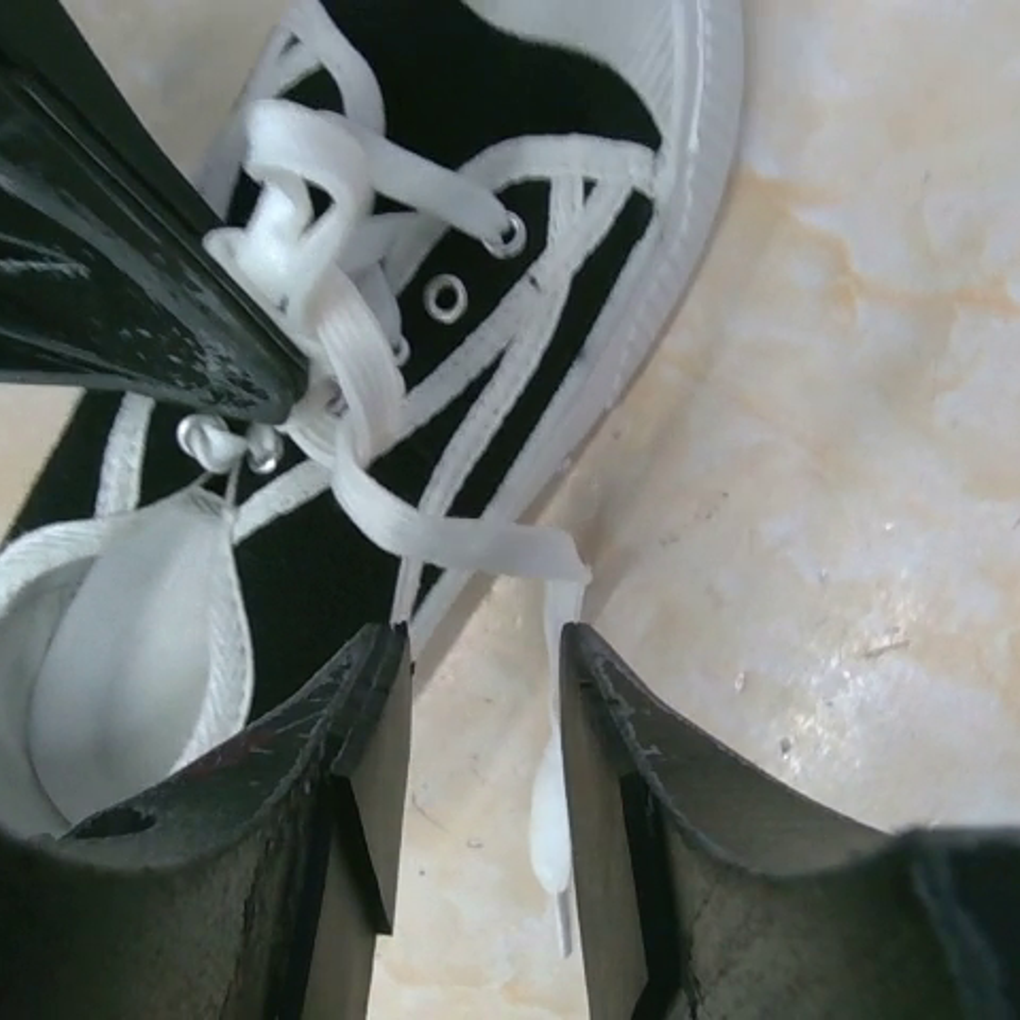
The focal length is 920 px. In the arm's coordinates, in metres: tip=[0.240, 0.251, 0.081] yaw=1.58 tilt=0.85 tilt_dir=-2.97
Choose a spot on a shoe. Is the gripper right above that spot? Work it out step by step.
Shoe: pixel (460, 179)
Where the gripper would land: (537, 592)
Gap right in the image ~ -0.007 m
Gap up in the image ~ 0.081 m
Image right, in the arm's axes = (cos(yaw), sin(yaw)) = (cos(1.58), sin(1.58)) = (-0.009, 1.000)
Image up, in the arm's axes = (-sin(yaw), cos(yaw)) = (-1.000, -0.009)
Move = gap right * image right + gap up * image up = -0.007 * (-0.009, 1.000) + 0.081 * (-1.000, -0.009) = (-0.081, -0.008) m
New position = tip + move = (0.240, 0.251) + (-0.081, -0.008) = (0.159, 0.243) m
Distance to move = sqrt((-0.081)**2 + (-0.008)**2) = 0.081 m
Lined up (within 0.02 m)? 0.081 >= 0.02, so no
